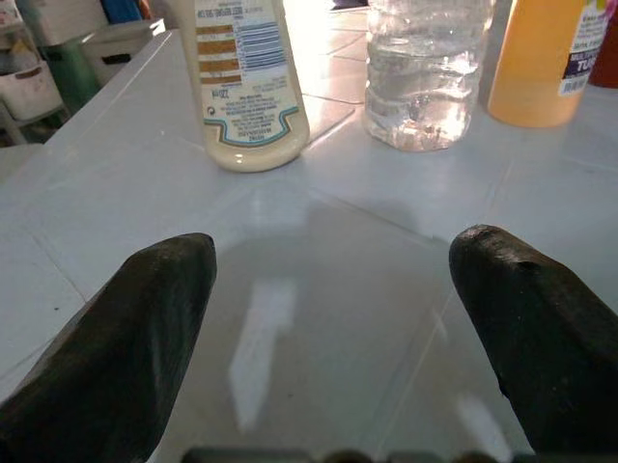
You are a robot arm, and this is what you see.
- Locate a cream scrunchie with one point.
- I can't spot any cream scrunchie.
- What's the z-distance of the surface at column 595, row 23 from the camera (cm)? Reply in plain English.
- The camera sees the surface at column 595, row 23 at a depth of 20.1 cm.
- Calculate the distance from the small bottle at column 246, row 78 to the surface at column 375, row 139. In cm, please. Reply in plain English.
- From the small bottle at column 246, row 78 to the surface at column 375, row 139 it is 9.7 cm.
